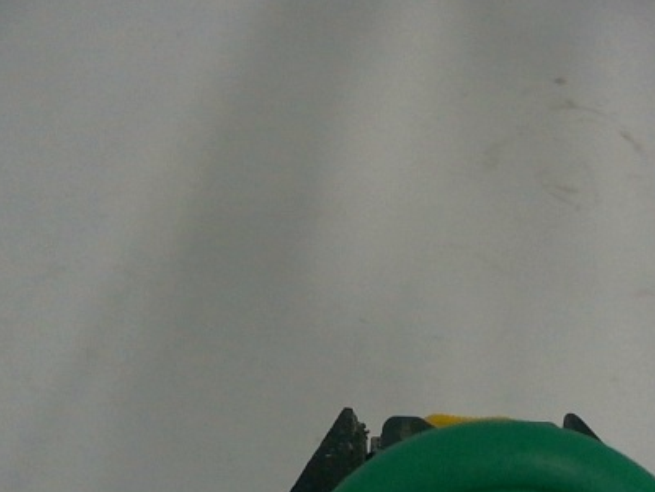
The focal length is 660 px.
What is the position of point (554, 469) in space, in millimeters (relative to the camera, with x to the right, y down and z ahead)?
(21, 21, 59)

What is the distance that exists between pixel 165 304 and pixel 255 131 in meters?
0.11

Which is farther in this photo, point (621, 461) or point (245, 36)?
point (245, 36)

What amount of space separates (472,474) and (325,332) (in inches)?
8.23

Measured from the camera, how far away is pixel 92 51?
1.273 ft

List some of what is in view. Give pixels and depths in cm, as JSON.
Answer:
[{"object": "white table", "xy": [273, 174], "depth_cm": 32.3}]

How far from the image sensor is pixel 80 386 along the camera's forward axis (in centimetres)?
26.1

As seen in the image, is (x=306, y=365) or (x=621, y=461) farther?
(x=306, y=365)

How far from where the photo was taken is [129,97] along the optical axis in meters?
0.36

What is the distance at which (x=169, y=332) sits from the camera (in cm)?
27.3

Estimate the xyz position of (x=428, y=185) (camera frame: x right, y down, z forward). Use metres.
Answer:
(0.049, -0.029, 0.313)

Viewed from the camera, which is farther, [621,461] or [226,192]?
[226,192]

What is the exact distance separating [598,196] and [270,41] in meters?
0.21

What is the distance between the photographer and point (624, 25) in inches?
15.17

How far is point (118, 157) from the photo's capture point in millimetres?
335

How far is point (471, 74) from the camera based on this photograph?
1.197 ft

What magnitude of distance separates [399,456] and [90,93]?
13.63 inches

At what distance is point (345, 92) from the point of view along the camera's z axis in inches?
14.15
